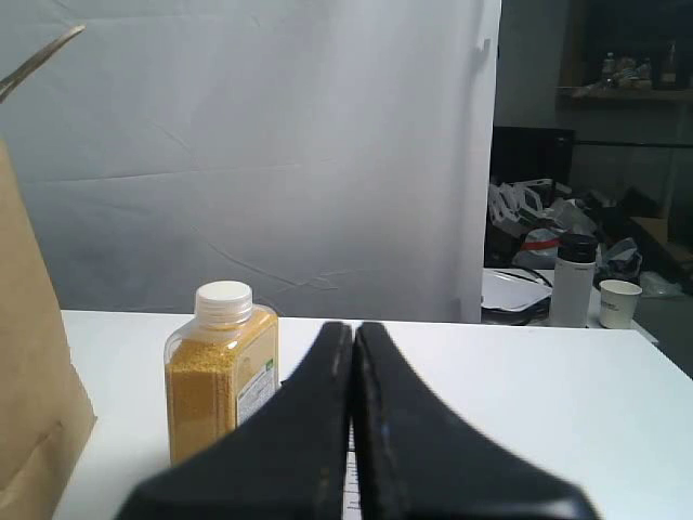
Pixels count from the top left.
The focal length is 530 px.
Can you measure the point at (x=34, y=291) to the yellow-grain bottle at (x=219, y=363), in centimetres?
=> 13.2 centimetres
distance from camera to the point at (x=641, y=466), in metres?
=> 0.468 metres
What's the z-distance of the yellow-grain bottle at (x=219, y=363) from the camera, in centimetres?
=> 36.9 centimetres
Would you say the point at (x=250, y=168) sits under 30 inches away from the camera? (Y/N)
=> N
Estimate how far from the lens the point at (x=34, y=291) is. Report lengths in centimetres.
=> 36.1 centimetres
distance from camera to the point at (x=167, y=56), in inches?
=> 35.1 inches
